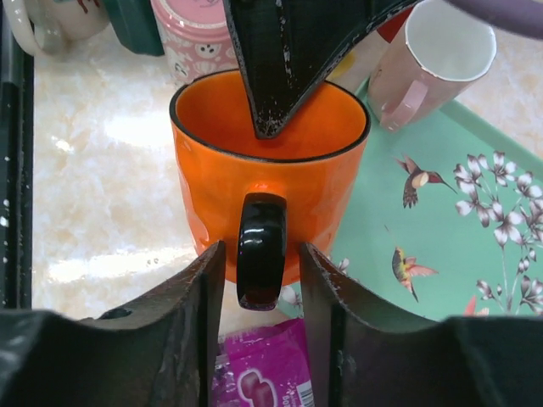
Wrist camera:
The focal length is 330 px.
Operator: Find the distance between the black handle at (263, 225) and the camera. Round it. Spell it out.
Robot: twelve centimetres
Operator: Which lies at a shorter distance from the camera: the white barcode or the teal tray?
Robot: the white barcode
